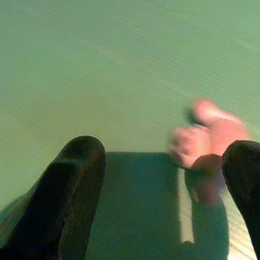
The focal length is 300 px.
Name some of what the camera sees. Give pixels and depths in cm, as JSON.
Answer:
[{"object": "blurred keys", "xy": [215, 139], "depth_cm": 14.1}]

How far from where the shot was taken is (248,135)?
0.147m

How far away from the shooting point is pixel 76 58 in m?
0.193

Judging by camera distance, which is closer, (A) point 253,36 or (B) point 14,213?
(B) point 14,213

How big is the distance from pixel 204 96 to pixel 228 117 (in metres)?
0.021

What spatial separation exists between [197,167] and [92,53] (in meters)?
0.104

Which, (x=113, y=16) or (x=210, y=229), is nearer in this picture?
(x=210, y=229)

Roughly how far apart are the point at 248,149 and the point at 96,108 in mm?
100

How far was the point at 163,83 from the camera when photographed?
0.564ft

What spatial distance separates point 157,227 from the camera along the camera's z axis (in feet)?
0.437

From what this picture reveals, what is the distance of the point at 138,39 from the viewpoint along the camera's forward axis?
192mm

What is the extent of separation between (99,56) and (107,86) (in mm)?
26

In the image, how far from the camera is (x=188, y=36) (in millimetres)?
185

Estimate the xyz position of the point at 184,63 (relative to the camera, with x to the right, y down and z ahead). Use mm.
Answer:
(33, -40, 176)

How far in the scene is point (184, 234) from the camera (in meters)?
0.130

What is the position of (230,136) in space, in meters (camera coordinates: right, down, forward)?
(0.049, 0.003, 0.142)

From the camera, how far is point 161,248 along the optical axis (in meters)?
0.129

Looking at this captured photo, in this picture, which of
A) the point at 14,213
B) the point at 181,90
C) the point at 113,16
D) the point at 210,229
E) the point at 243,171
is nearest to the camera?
the point at 14,213
